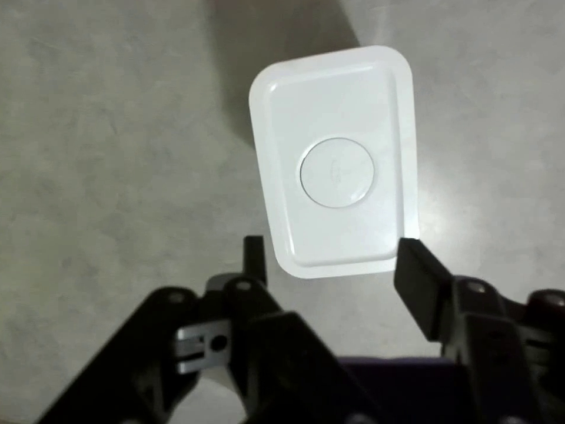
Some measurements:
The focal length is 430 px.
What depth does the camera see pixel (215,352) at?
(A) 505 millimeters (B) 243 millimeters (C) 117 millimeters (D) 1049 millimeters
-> C
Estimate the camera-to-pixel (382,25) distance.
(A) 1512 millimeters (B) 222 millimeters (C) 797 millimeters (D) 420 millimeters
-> D
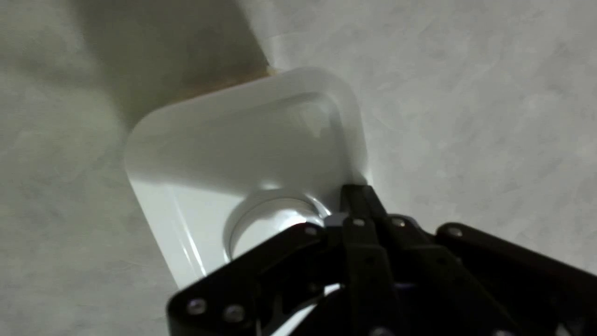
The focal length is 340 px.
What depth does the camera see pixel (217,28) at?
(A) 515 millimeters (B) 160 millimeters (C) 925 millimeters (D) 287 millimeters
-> D
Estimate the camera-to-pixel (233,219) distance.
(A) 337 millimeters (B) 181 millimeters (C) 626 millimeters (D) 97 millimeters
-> B
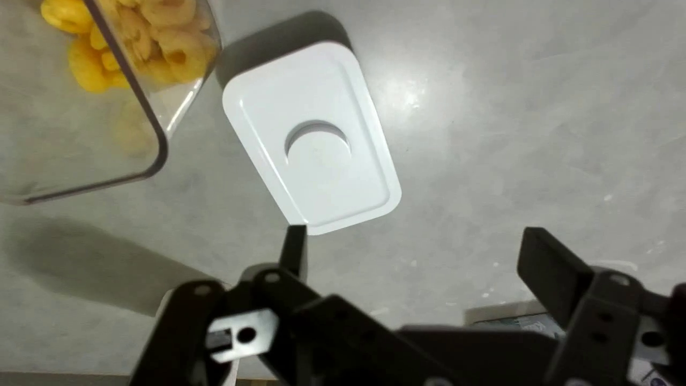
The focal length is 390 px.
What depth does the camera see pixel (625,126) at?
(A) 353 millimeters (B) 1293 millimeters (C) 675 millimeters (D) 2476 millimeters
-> A
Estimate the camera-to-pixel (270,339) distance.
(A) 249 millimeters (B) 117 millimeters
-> B
